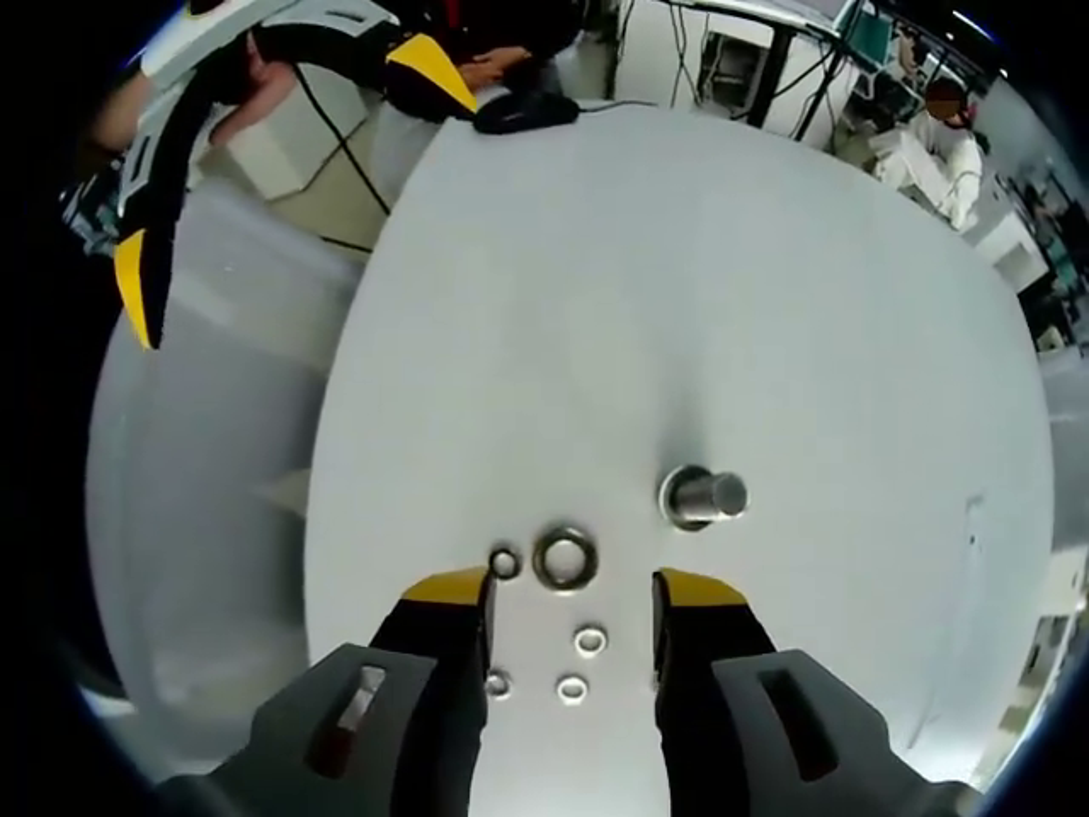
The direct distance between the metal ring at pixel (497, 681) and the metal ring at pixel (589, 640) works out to 6.0 cm.
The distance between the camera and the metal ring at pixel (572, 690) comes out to 16.4 cm.
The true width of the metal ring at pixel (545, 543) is 3.5 cm.
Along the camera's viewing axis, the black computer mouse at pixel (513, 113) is 26.3 cm out.
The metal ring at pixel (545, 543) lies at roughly 18.5 cm from the camera.
